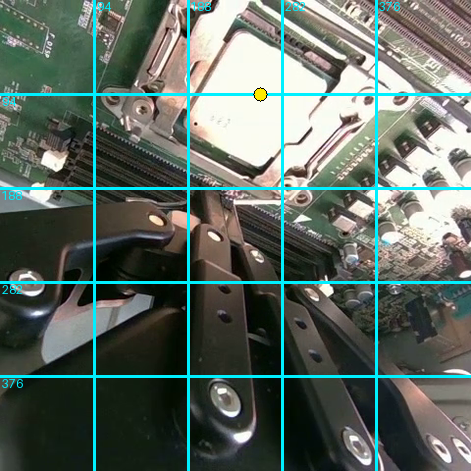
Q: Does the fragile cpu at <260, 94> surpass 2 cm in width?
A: Yes.
